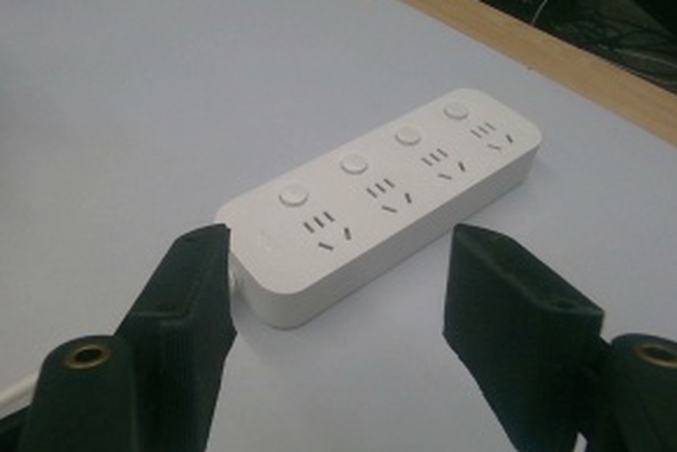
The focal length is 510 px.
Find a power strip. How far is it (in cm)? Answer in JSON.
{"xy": [340, 217], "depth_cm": 25.9}
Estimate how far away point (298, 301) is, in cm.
23.8
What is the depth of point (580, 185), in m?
0.33
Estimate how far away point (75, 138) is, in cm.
34.4
